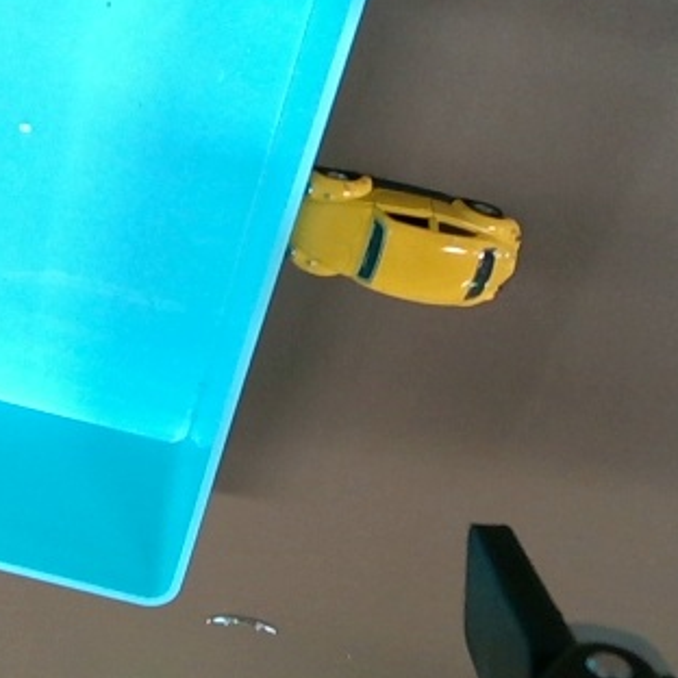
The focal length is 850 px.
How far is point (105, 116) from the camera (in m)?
0.38
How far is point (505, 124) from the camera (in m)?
0.37
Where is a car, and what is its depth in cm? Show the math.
Position in the image: (407, 240)
Edges: (393, 296), (419, 190)
Span in the image = sqrt((419 - 393)**2 + (296 - 190)**2) = 109 px
Real span ~ 5.0 cm
Distance from the camera = focal length * real span / span in the image = 850 * 5.0 / 109 = 39.0 cm
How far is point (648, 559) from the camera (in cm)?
47.6
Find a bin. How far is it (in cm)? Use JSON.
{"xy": [61, 114], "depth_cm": 38.0}
